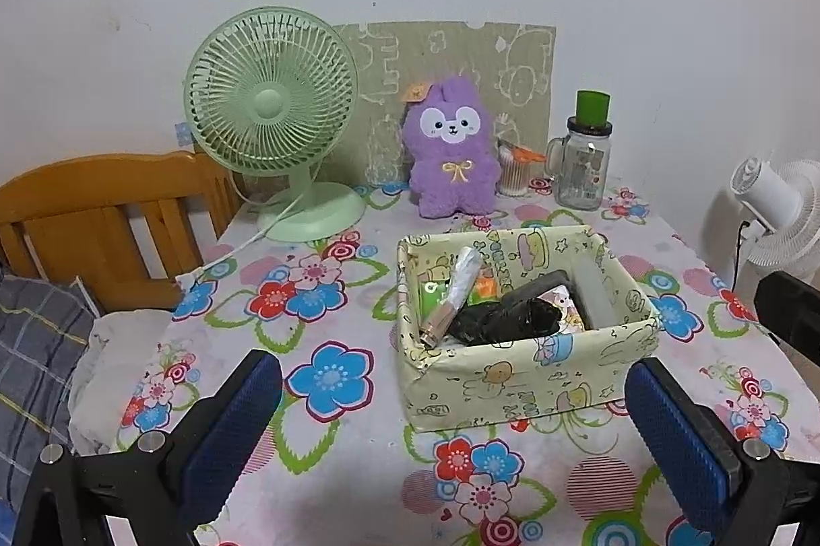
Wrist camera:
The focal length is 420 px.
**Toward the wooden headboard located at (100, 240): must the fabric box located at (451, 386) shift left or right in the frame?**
Left.

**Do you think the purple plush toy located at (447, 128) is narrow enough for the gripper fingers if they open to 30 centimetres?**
Yep.

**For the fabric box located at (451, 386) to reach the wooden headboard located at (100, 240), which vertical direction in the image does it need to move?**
Up.

